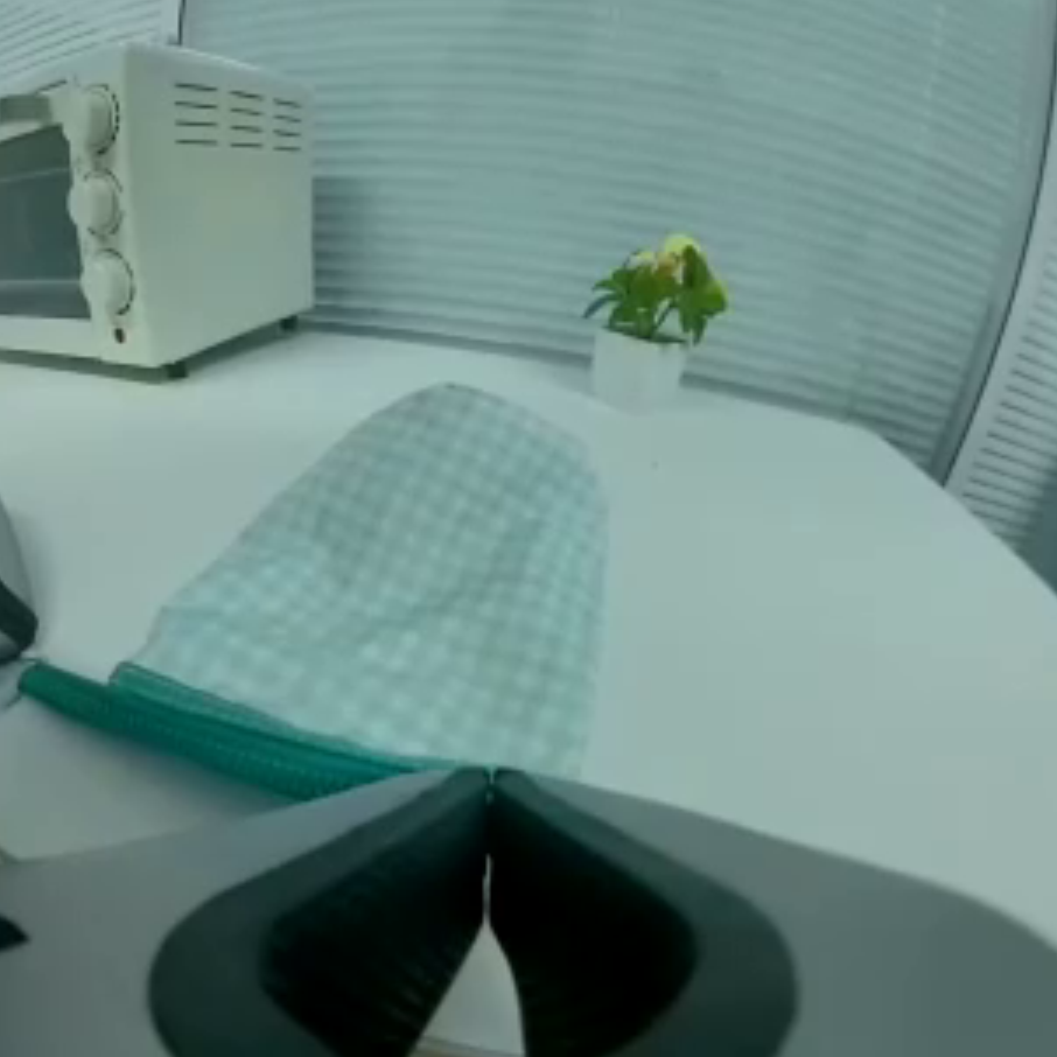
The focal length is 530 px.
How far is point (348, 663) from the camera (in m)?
0.158
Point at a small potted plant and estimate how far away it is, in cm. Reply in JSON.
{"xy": [652, 302], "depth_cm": 40.9}
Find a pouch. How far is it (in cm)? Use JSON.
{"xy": [414, 554], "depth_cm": 20.7}
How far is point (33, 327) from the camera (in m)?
0.380
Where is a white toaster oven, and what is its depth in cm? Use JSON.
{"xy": [99, 201], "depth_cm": 29.6}
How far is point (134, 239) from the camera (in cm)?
32.1
